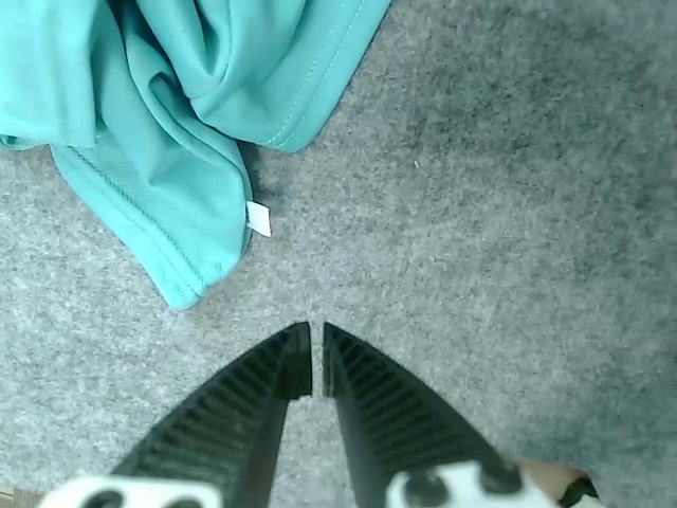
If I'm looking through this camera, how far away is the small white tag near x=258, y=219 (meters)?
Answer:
roughly 0.208 m
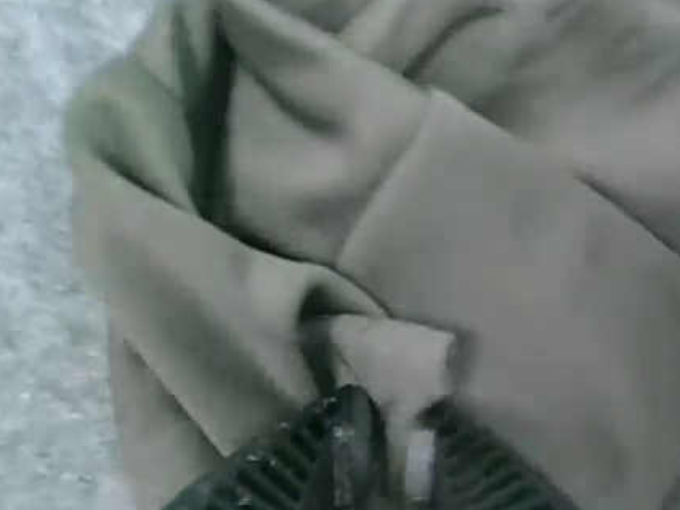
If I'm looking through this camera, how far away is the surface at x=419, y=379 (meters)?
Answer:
roughly 0.118 m
